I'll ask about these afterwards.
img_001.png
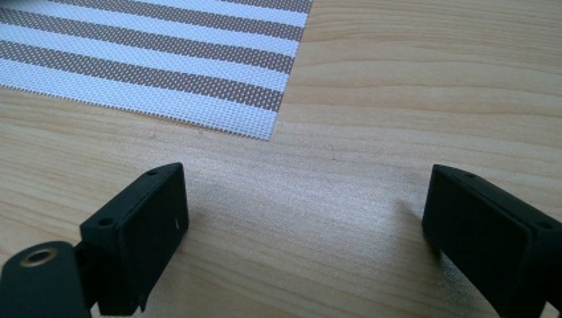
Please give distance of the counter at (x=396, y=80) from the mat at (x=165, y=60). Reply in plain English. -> The Euclidean distance from the counter at (x=396, y=80) to the mat at (x=165, y=60) measures 4.3 in.
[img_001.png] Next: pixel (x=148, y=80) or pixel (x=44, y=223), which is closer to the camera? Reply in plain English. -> In the comparison between pixel (x=148, y=80) and pixel (x=44, y=223), the closer to the camera is pixel (x=44, y=223).
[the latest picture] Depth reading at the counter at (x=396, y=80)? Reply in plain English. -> The counter at (x=396, y=80) lies at roughly 5.2 in from the camera.
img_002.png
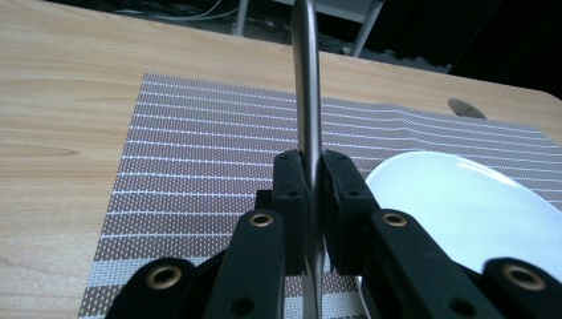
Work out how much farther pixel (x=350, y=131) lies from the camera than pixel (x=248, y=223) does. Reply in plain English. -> Taking pixel (x=248, y=223) as the reference, pixel (x=350, y=131) is farther away by 7.0 in.
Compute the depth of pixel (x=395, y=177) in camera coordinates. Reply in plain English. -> The z-distance from the camera to pixel (x=395, y=177) is 7.9 in.
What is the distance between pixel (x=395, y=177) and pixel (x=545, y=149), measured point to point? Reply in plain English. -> Pixel (x=545, y=149) lies at a distance from pixel (x=395, y=177) of about 9.9 in.
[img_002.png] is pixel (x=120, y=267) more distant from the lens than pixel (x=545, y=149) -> No
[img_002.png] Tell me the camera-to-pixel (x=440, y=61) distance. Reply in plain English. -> From the lens, pixel (x=440, y=61) is about 87.2 in away.
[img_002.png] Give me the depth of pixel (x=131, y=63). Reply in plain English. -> Looking through the camera, pixel (x=131, y=63) is about 9.0 in away.
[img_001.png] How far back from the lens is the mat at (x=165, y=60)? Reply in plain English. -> The camera sees the mat at (x=165, y=60) at a depth of 5.4 in.
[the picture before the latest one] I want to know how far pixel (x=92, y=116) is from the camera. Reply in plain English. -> The depth of pixel (x=92, y=116) is 4.8 in.
